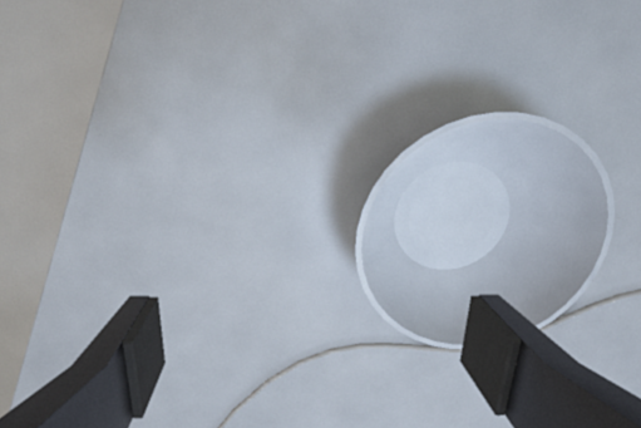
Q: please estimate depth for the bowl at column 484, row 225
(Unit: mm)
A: About 221 millimeters
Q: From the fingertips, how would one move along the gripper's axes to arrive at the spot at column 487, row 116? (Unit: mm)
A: Right: 84 millimeters, up: 53 millimeters and forward: 79 millimeters
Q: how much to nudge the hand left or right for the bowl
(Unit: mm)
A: Right: 113 millimeters
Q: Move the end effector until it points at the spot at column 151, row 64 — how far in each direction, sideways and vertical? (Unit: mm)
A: Left: 78 millimeters and up: 77 millimeters
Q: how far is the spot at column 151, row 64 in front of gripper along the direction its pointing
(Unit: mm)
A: About 120 millimeters
